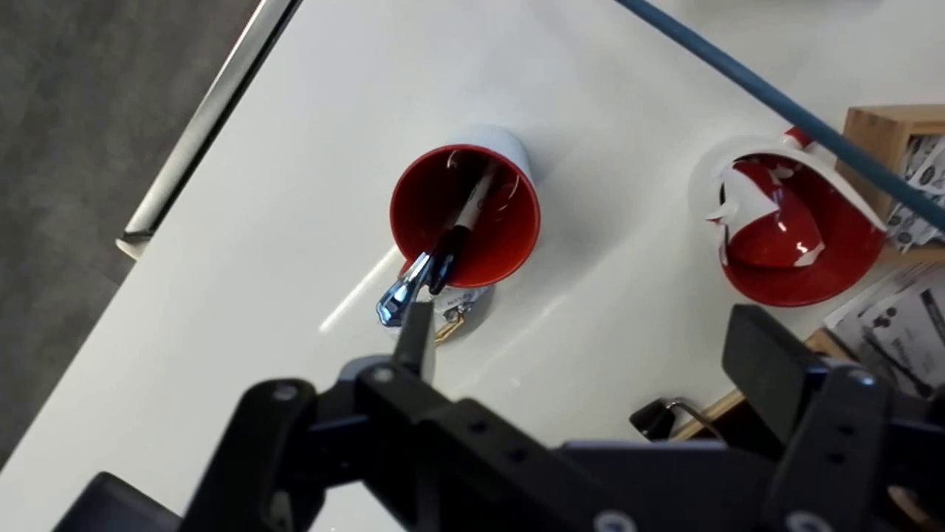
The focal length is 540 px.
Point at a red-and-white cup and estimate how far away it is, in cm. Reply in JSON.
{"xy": [775, 289], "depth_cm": 33.0}
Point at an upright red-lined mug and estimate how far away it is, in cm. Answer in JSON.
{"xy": [509, 247], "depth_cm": 34.9}
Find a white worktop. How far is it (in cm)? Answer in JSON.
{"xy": [296, 199], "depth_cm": 44.8}
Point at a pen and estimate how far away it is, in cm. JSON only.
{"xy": [457, 231], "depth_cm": 35.8}
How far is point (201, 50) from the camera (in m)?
1.35
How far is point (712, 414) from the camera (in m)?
0.48
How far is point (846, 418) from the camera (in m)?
0.09
